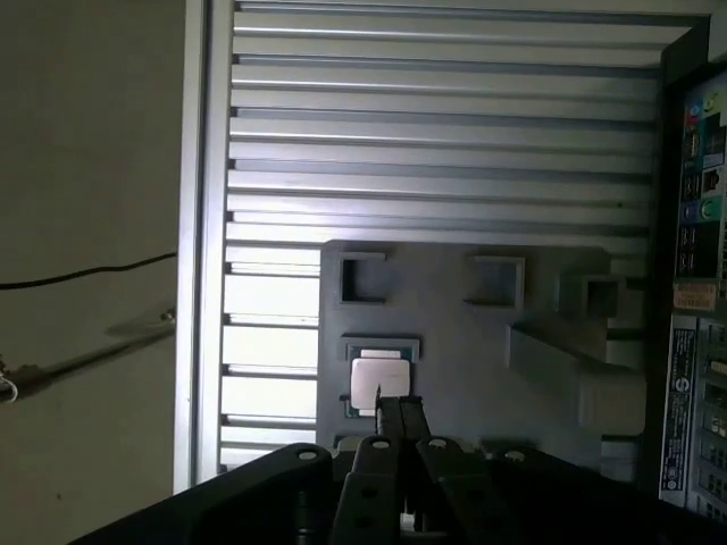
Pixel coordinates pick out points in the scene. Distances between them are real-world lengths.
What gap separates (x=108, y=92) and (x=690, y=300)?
134.0 cm

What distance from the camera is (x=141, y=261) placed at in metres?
1.158

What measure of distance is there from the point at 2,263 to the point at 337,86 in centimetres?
127.1

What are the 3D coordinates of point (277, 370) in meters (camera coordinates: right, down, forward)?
(-0.067, 0.072, 0.349)

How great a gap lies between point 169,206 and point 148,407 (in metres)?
0.537

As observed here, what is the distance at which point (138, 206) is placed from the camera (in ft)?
3.854

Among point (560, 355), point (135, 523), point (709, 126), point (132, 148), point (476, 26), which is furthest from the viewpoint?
point (132, 148)

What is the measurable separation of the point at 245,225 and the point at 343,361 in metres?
0.128

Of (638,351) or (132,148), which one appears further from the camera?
(132,148)

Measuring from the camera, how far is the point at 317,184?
34.2 cm

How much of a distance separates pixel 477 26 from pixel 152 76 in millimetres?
1095

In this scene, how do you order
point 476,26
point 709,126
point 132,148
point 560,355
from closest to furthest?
point 560,355, point 709,126, point 476,26, point 132,148

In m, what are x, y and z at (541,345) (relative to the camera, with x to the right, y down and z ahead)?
(0.109, 0.042, 0.277)

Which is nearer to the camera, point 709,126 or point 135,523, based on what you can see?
point 135,523

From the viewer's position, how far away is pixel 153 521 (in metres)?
0.082

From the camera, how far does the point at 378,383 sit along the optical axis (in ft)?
1.064

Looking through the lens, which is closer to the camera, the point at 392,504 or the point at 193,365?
the point at 392,504

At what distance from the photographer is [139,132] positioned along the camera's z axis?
1168 mm

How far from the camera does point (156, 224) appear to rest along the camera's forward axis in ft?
3.853

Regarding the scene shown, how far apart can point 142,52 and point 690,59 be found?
125.5 cm

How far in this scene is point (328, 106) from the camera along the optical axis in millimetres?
341

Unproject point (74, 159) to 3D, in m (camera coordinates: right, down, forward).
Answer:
(-0.767, -0.313, 1.175)

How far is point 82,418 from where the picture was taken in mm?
1195
